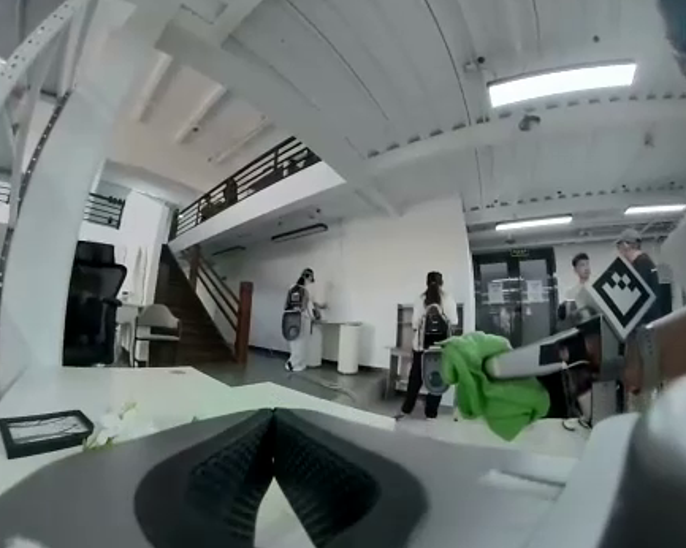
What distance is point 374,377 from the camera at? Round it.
3.2 meters
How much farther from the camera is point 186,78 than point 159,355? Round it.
1.4 meters
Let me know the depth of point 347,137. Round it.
2.5 meters
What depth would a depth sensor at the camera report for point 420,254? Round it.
3.6 meters
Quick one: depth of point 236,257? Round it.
5.2 meters
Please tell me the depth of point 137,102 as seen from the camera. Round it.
3.6 meters
